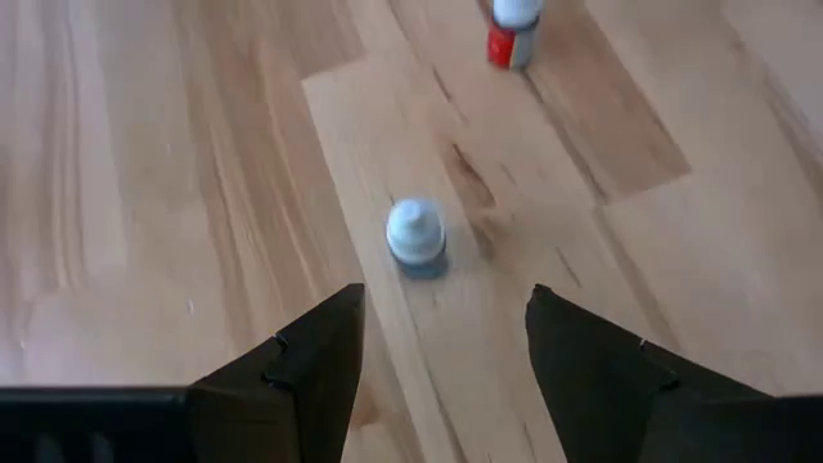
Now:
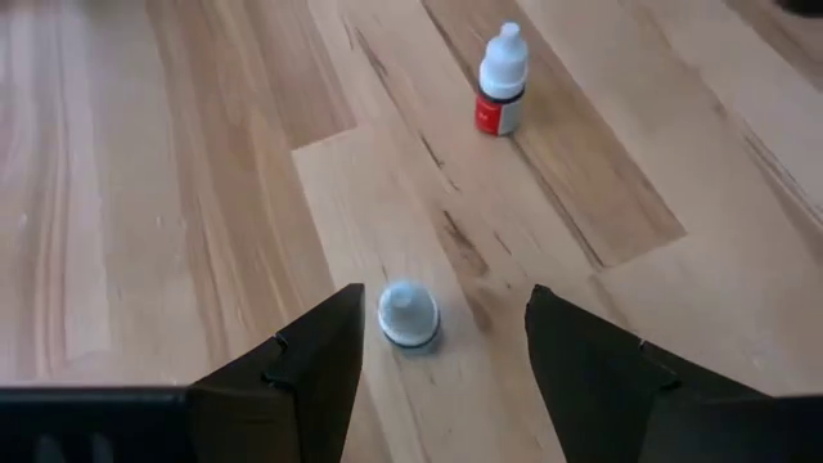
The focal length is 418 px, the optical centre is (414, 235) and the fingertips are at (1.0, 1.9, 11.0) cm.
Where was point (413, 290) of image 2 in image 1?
[419, 207]
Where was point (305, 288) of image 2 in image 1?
[315, 220]
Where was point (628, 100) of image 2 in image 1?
[644, 36]
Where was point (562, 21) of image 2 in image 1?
out of view
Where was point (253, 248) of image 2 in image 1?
[264, 178]
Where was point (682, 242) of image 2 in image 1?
[687, 179]
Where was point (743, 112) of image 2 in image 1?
[761, 50]
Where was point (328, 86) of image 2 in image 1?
[337, 16]
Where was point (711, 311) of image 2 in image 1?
[710, 246]
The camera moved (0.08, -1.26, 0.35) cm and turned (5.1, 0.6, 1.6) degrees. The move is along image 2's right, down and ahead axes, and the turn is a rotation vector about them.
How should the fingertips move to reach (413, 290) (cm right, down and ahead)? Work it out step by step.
In image 1: (419, 207)
Lens distortion: small
With the camera's turn undone = (419, 207) rotated by (-5.1, -0.6, -1.6) degrees = (414, 244)
Shift in y = 244 − 290 = -46 px
Pixels from centre = 244 − 235 = 9 px
Depth = (focal length × move down − pixels from centre × move ahead) / shift = (418 × (-1.26) − 9 × 0.35) / (-46) = (-526.68 − 3.15) / (-46) = -529.83 / (-46) = 11.5 cm
Right of the camera = (x − centre x) × depth / focal length = (413 − 414) × 11.5 / 418 = 0.0 cm
Down from the camera = (y − centre y) × depth / focal length = (290 − 235) × 11.5 / 418 = 1.5 cm
From the fingertips = (right, down, depth) − fingertips = (0.0, 1.5, 11.5) − (1.0, 1.9, 11.0) = (-1.0, -0.4, 0.5) cm
If I closed now, would that point be between the fingertips? maybe
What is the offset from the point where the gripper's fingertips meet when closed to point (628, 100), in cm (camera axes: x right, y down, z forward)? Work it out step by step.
In image 1: (644, 36)
Lens distortion: small
With the camera's turn undone = (644, 36) rotated by (-5.1, -0.6, -1.6) degrees = (625, 75)
Shift in y = 75 − 100 = -25 px
Pixels from centre = 75 − 235 = -160 px
Depth = (focal length × move down − pixels from centre × move ahead) / shift = (418 × (-1.26) − (-160) × 0.35) / (-25) = (-526.68 − (-56)) / (-25) = -470.68 / (-25) = 18.8 cm
Right of the camera = (x − centre x) × depth / focal length = (628 − 414) × 18.8 / 418 = 9.6 cm
Down from the camera = (y − centre y) × depth / focal length = (100 − 235) × 18.8 / 418 = -6.1 cm
From the fingertips = (right, down, depth) − fingertips = (9.6, -6.1, 18.8) − (1.0, 1.9, 11.0) = (8.6, -8.0, 7.8) cm
If I closed now, would that point be between the fingertips? no
